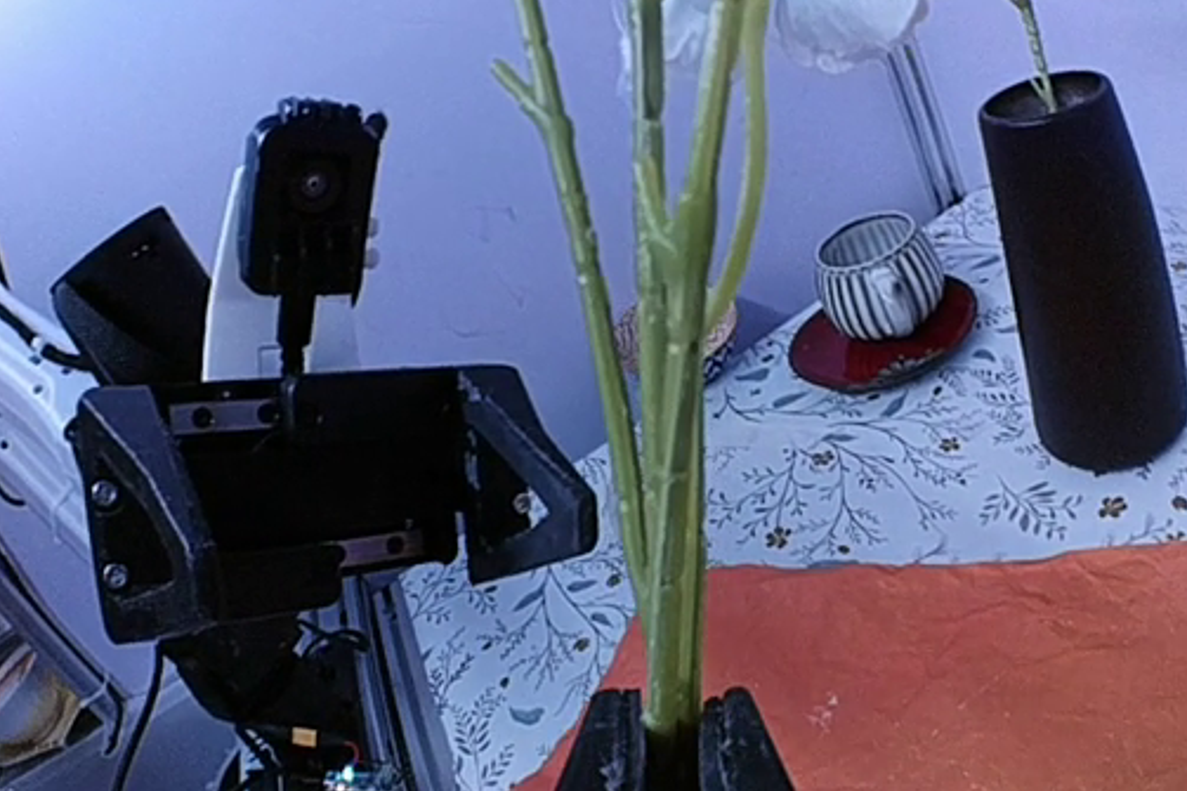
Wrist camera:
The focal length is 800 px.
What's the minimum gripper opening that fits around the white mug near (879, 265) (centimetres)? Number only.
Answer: 9.8
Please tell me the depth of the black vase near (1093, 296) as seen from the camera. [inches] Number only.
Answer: 14.2
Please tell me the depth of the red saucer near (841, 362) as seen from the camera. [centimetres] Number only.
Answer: 61.2
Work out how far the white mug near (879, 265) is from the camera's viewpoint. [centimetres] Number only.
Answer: 57.4
